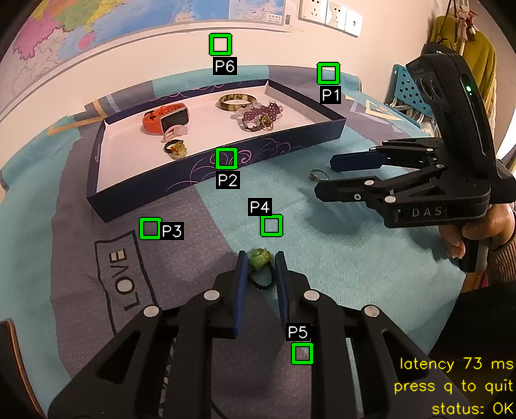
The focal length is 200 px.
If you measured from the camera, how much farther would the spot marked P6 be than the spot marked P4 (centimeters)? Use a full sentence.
Seen from the camera, the spot marked P6 lies further off than the spot marked P4 by about 14.5 centimeters.
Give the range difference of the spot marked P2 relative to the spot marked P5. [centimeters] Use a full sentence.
The depth gap between the spot marked P5 and the farther spot marked P2 is 7.8 centimeters.
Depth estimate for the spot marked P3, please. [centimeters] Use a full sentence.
By my estimate, the spot marked P3 is 13.7 centimeters from the camera.
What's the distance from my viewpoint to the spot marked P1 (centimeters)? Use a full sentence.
Along the camera's viewing axis, the spot marked P1 is 45.1 centimeters out.
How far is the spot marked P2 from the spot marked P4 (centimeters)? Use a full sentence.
Measured point to point, the spot marked P2 and the spot marked P4 are 7.2 centimeters apart.
